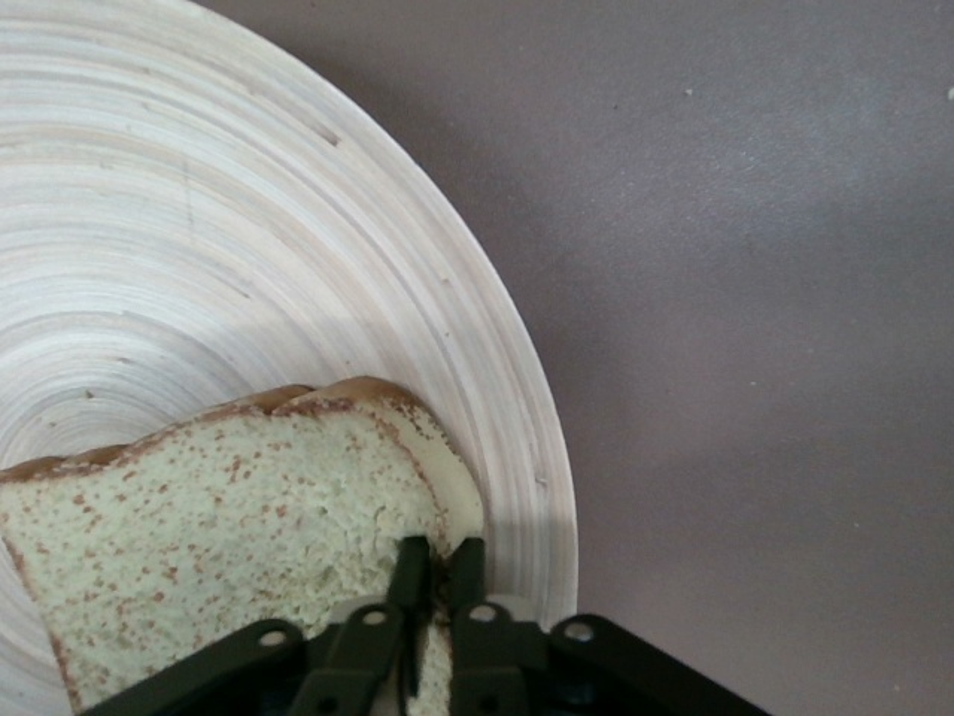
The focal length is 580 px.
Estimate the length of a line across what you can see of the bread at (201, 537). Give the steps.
Physical size: about 12.8 cm
Edge pixels: (31, 593), (456, 455)
Size in the image = sqrt((456 - 31)^2 + (593 - 455)^2) = 447 px
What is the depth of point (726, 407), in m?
0.18
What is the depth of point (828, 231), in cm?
17.5
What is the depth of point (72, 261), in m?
0.16
